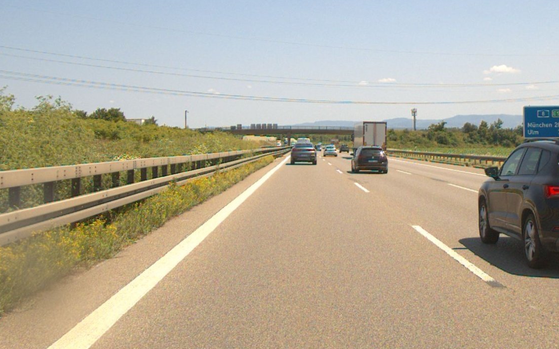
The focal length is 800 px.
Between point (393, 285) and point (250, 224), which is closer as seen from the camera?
point (393, 285)

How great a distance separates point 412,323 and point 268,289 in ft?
6.58

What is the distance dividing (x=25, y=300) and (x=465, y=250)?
20.9 ft

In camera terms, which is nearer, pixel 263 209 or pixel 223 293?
pixel 223 293

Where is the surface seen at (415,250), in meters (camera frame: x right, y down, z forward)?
(1.99, 1.05, 11.68)

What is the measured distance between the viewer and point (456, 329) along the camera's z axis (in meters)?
6.66

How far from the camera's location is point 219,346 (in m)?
6.09

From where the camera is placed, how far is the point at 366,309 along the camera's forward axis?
7458 millimetres

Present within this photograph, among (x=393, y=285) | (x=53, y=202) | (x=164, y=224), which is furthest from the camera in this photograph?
(x=164, y=224)

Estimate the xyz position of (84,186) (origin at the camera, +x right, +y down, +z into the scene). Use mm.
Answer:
(-3193, 181, 13445)

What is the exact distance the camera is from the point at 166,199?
15.9 m

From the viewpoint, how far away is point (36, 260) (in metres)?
8.12

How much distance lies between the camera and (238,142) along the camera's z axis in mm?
44683

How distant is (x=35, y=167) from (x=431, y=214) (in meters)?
9.44

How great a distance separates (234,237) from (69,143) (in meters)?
2.95

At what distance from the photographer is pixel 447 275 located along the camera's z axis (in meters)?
9.46

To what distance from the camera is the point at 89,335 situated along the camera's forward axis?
6488mm

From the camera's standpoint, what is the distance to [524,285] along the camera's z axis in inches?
347

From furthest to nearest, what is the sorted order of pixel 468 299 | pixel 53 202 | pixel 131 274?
pixel 53 202, pixel 131 274, pixel 468 299

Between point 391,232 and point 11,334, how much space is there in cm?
849

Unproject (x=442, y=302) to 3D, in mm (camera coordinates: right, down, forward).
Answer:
(1579, 1180, 7755)

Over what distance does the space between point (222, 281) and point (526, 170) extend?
4433 mm

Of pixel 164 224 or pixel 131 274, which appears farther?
pixel 164 224
